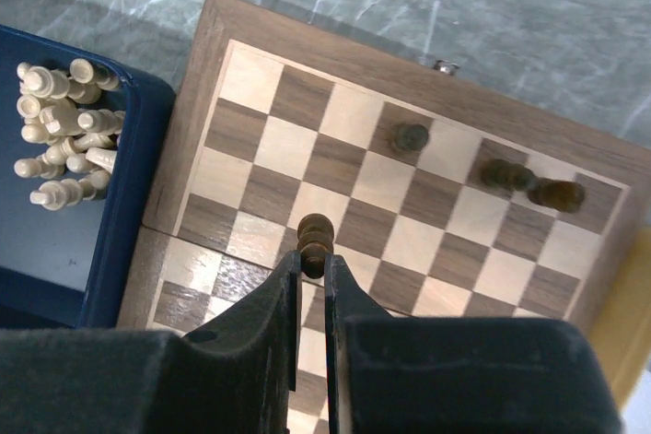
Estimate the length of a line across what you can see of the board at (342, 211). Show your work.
Real span ~ 28.7 cm
Edge pixels: (161, 157), (607, 290)
Span in pixels = sqrt((607 - 161)**2 + (290 - 157)**2) = 465 px
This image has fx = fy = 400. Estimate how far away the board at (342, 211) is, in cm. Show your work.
Depth = focal length * real span / span in pixels = 400 * 28.7 / 465 = 24.7 cm
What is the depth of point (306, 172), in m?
0.239
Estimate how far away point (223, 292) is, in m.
0.252
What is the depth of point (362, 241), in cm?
24.5
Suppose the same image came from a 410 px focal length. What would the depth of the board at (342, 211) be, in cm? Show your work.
Depth = focal length * real span / span in pixels = 410 * 28.7 / 465 = 25.3 cm
